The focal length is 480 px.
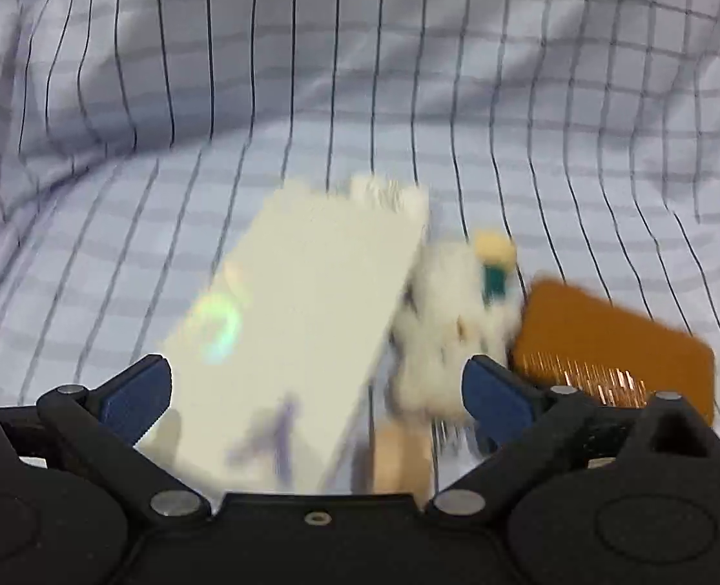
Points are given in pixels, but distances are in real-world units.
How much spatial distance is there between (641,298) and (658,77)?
0.635 feet

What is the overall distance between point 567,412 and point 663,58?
0.384 m

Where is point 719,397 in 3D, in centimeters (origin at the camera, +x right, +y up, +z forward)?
(25.2, -7.9, 26.2)

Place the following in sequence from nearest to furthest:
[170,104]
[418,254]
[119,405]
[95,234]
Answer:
[119,405] < [418,254] < [95,234] < [170,104]

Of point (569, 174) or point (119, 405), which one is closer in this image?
point (119, 405)

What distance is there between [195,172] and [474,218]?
22.0 centimetres

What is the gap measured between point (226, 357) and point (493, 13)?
0.324 metres

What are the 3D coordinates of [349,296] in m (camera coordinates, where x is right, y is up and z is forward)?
(-0.005, -0.002, 0.239)

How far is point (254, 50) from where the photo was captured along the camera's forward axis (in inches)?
12.91

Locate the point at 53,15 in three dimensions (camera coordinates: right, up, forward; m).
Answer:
(-0.247, 0.222, 0.283)

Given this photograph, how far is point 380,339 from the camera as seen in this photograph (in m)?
0.227

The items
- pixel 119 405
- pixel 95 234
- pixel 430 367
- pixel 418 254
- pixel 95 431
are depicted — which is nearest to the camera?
pixel 95 431

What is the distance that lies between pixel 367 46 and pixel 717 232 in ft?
1.152

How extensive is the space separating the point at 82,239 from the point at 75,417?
0.267 m

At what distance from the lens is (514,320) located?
0.858 ft

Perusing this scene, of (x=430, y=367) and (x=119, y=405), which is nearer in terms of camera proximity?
(x=119, y=405)

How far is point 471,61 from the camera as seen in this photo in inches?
13.84

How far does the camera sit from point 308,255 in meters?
0.251

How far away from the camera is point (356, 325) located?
230 millimetres

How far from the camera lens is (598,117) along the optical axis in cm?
36.6

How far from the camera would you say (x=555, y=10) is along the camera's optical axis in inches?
12.17

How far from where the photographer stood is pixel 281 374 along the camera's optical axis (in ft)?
0.684

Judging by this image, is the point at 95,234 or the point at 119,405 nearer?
the point at 119,405
